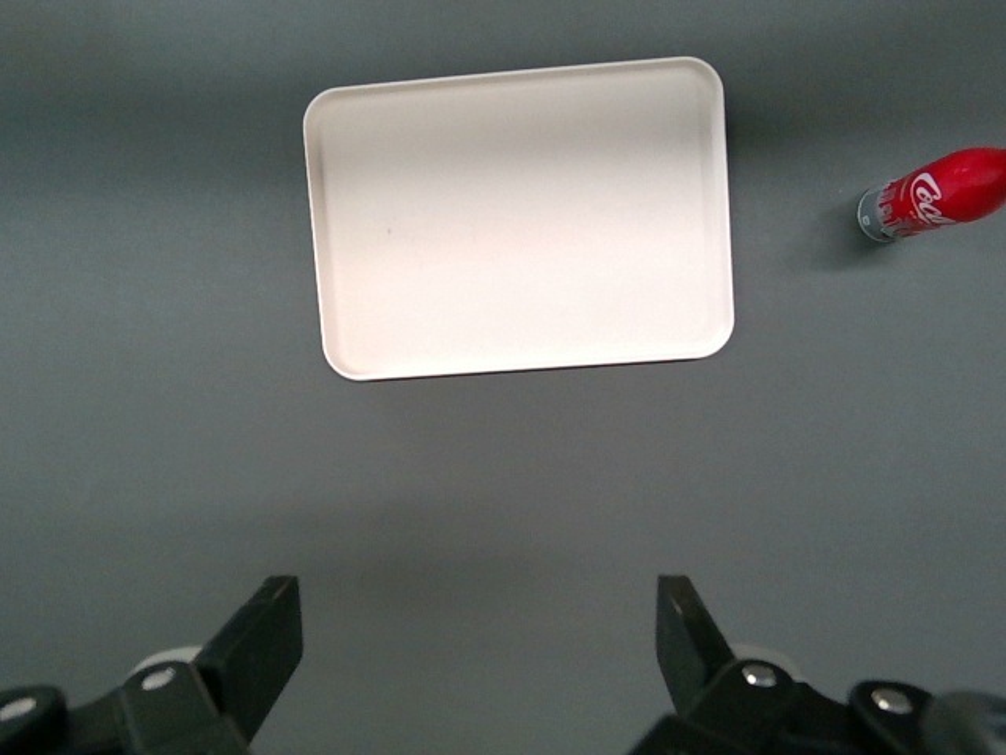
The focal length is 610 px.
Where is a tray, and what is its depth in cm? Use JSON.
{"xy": [525, 219], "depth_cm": 55.4}
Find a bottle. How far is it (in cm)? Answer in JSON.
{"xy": [962, 187], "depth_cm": 41.8}
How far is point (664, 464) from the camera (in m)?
0.564
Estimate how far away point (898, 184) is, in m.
0.486
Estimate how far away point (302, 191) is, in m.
0.560
